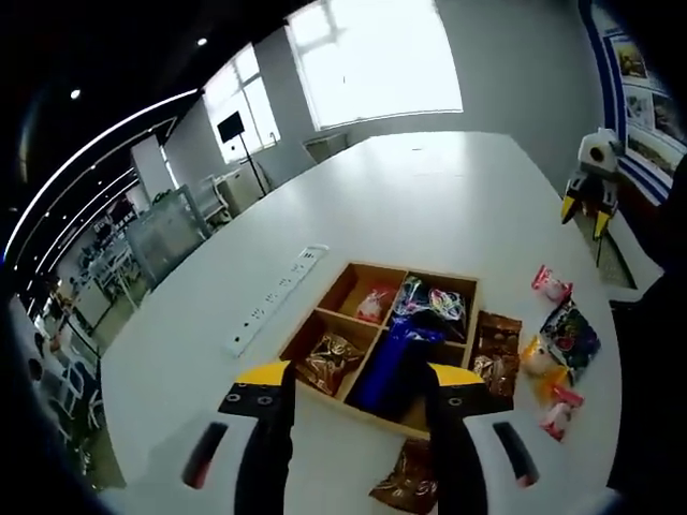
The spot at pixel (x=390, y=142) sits 136.4 cm from the camera.
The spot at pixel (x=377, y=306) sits 29.0 cm from the camera.
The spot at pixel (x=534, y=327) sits 22.0 cm from the camera.
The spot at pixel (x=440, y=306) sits 24.5 cm from the camera.
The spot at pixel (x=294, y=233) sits 58.1 cm from the camera.
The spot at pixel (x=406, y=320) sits 22.2 cm from the camera.
